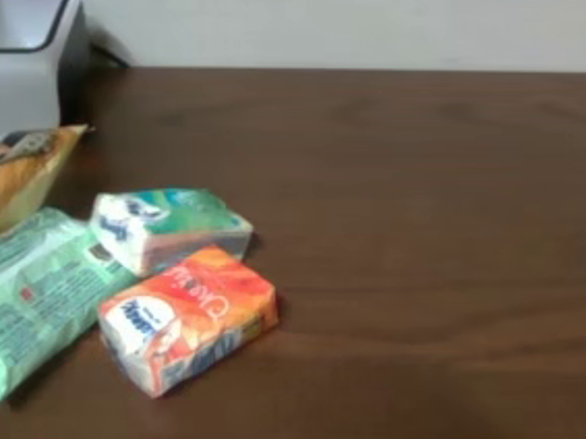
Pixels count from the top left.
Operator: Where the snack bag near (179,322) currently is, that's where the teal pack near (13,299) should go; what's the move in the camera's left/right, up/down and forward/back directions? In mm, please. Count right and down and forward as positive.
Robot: (76, 8, -7)
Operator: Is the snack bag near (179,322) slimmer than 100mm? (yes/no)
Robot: yes
